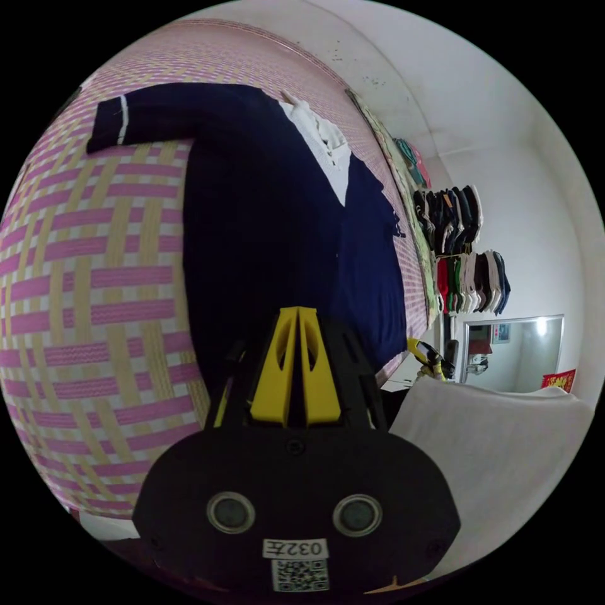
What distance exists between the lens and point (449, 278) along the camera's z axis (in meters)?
0.81

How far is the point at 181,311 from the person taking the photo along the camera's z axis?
122 millimetres

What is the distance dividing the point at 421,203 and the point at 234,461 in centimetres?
128.2

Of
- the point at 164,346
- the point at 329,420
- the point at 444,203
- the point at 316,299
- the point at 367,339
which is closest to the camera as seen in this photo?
the point at 329,420

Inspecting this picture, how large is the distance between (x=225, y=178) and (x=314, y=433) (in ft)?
0.73

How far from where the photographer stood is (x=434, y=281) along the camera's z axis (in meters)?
0.85

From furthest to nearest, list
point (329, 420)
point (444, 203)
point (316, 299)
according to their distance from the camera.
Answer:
1. point (444, 203)
2. point (316, 299)
3. point (329, 420)

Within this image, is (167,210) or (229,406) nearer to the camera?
(229,406)

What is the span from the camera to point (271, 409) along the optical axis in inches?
2.47

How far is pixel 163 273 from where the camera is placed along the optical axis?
11.3 centimetres

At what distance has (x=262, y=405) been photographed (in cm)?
6.4

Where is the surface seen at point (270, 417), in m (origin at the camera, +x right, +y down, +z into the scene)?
(-0.013, 0.041, 0.060)

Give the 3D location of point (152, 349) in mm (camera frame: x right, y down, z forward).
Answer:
(-114, 30, 103)

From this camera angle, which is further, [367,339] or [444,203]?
[444,203]

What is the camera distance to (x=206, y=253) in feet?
0.45

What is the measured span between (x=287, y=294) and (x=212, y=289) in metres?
0.08

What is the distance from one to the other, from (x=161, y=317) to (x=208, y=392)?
7.3cm

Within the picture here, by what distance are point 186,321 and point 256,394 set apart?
0.318ft

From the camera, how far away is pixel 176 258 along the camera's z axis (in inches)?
4.73

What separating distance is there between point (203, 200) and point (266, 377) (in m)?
0.16

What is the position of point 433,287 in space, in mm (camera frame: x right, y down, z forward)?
(737, -124, 851)

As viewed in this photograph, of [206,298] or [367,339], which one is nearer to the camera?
[206,298]

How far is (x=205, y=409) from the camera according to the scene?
125 millimetres
